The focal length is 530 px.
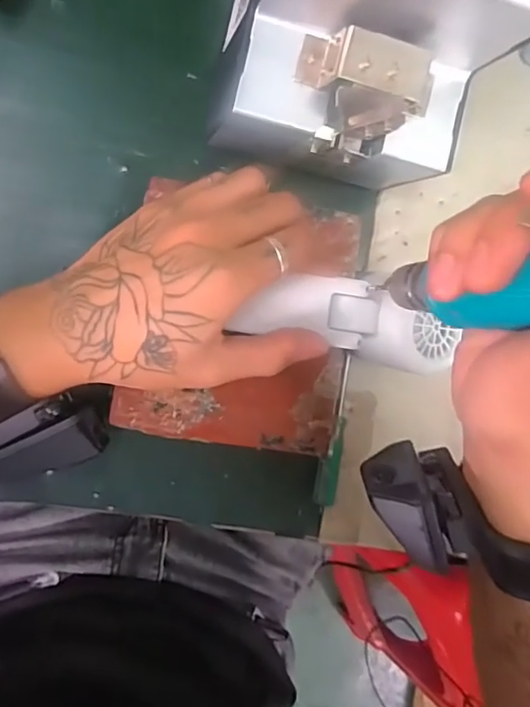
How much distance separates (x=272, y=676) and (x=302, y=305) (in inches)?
14.14

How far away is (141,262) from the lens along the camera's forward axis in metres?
0.237

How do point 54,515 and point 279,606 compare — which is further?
point 279,606

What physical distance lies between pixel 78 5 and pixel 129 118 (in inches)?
3.04

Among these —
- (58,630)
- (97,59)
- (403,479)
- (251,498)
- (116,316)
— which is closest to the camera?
(116,316)

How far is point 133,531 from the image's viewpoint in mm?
455

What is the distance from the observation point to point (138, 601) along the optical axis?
1.467 feet

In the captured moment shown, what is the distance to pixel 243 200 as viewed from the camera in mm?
252

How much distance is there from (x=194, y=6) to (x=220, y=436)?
0.882ft

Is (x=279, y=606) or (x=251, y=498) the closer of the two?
(x=251, y=498)

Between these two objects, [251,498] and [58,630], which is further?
[58,630]

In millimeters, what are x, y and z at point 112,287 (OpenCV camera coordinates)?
(-73, -32, 237)

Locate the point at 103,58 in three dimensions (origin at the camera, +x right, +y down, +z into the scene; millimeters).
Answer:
(-103, -189, 298)

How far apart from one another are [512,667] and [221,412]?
18.1 centimetres

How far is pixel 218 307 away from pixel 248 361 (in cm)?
4.3

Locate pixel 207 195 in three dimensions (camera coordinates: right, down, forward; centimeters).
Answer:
(-3.0, -8.0, 25.4)

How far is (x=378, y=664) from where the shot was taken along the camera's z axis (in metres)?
1.267

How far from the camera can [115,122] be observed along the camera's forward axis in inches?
12.07

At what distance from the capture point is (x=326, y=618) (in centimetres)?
122.7

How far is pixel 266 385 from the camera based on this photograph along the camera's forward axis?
32.2 cm

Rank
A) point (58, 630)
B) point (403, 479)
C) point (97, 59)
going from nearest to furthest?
point (403, 479)
point (97, 59)
point (58, 630)

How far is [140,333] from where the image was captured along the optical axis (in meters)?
0.238
